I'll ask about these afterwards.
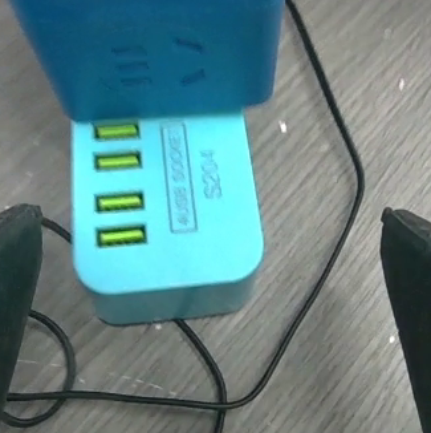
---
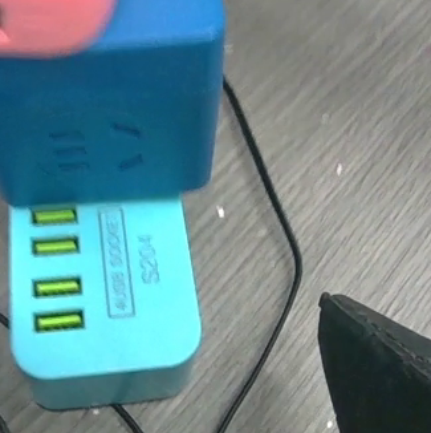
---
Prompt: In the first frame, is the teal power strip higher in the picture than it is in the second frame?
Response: yes

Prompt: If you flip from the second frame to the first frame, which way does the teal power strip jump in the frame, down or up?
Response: up

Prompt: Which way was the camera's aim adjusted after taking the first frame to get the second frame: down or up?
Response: up

